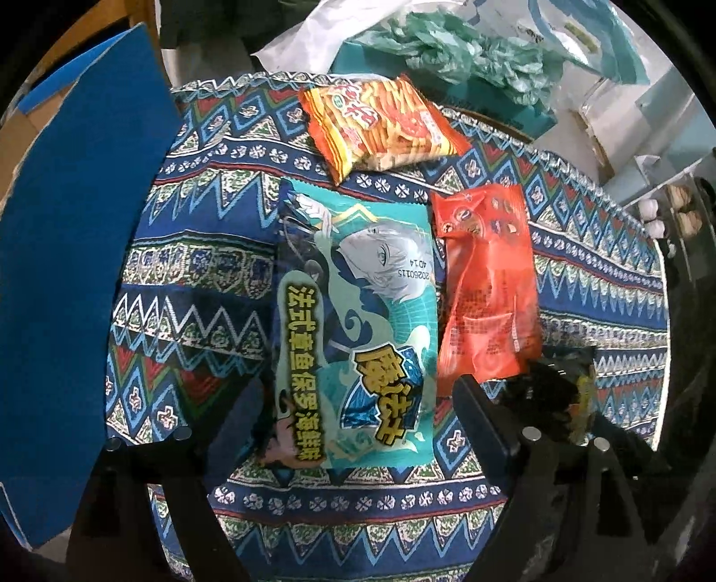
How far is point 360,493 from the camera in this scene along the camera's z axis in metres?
0.135

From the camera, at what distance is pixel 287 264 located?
13.0cm

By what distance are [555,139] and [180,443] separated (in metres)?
0.607

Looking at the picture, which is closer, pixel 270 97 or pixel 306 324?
pixel 306 324

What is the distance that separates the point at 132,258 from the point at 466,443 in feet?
0.856

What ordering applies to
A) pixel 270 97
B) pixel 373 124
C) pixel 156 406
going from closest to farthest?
pixel 156 406, pixel 373 124, pixel 270 97

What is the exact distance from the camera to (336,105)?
134 mm

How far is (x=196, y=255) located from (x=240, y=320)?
0.149ft

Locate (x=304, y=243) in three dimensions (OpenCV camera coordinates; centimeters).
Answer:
(-2.7, -3.0, 13.6)

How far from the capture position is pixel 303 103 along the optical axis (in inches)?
5.73

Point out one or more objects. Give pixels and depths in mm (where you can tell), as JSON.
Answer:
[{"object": "orange bag", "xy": [381, 125], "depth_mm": 137}, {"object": "teal bag", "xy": [353, 331], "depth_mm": 132}, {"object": "patterned tablecloth", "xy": [187, 277], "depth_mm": 129}, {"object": "red bag", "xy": [488, 286], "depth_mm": 148}, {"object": "teal box", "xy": [451, 53]}]

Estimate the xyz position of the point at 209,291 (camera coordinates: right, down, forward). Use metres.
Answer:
(-0.077, -0.006, 0.130)

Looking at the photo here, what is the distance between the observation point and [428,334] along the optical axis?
139 mm

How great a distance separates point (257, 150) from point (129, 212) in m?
0.099

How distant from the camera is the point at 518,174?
19.4 cm

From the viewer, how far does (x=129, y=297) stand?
13.4 centimetres

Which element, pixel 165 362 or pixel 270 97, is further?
pixel 270 97

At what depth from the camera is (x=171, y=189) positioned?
0.494 ft
